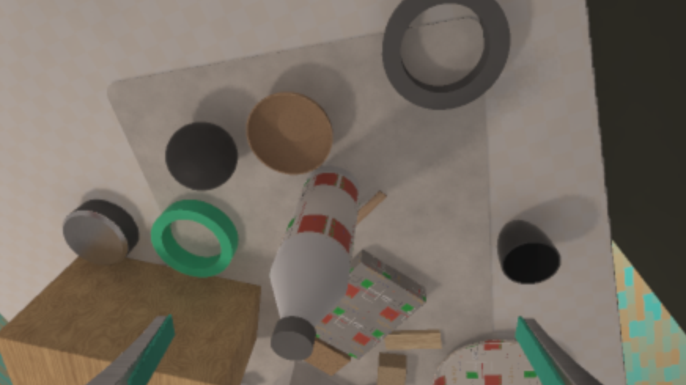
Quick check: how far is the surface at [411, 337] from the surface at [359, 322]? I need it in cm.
8.3
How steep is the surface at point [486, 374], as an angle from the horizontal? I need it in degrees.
0
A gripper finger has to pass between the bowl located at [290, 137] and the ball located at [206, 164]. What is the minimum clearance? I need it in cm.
1.7
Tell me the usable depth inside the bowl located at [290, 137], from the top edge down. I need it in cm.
3.1
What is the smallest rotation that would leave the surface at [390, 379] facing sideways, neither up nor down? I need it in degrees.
90
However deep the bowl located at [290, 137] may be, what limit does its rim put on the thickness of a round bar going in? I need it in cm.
8.4
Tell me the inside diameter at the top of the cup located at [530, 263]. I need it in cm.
5.4
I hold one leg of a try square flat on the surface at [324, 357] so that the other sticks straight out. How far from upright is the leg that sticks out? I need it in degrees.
1
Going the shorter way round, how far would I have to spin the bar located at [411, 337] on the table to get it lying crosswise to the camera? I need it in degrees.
10
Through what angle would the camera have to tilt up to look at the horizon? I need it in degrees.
58
